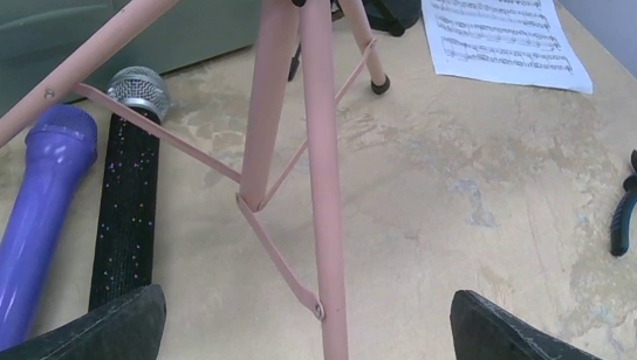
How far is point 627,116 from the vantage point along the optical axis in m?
0.607

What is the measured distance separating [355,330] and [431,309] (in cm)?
6.8

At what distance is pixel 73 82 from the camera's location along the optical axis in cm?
29.4

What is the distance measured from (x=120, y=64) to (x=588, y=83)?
0.541 metres

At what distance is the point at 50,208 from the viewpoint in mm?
355

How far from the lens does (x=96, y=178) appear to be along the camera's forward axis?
0.412m

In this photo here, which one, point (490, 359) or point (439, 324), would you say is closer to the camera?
point (490, 359)

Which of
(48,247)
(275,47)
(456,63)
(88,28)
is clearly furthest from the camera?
(456,63)

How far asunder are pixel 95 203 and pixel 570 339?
40.6 centimetres

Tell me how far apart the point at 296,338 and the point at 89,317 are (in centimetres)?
27.0

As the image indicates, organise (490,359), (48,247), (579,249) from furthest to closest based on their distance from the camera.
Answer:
(579,249) → (48,247) → (490,359)

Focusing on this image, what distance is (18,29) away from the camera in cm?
34.6

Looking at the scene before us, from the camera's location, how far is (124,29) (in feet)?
0.859

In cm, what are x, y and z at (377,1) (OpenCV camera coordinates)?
(6.9, -20.6, 59.9)

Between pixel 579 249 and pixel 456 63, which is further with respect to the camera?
pixel 456 63

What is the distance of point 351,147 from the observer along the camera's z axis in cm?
48.7

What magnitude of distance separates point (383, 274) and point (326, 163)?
0.209m

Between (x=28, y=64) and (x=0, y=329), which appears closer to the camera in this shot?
(x=0, y=329)

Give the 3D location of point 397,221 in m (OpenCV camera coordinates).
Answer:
(0.071, 0.038, 0.448)

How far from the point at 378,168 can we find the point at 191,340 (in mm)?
231

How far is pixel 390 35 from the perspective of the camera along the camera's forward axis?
1.978ft

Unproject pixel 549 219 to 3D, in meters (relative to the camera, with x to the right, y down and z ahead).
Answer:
(0.226, 0.039, 0.485)

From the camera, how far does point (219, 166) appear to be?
0.377 metres
